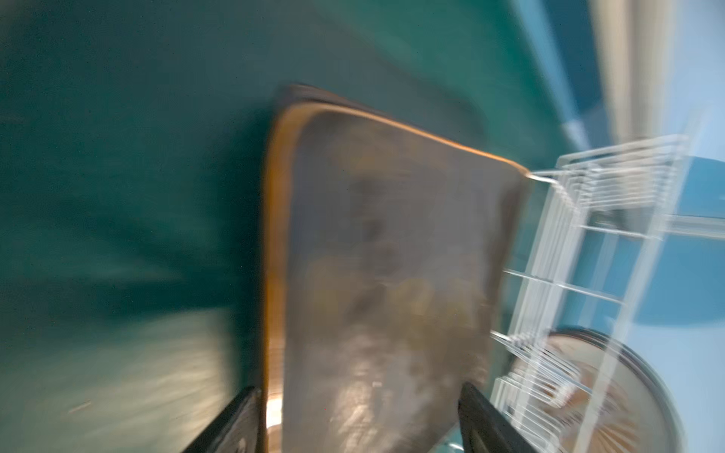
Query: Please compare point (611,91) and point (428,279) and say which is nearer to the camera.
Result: point (428,279)
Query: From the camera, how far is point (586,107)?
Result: approximately 322 mm
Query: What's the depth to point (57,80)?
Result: approximately 72 mm
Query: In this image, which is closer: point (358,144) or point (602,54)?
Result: point (358,144)
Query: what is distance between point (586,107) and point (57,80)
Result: approximately 468 mm
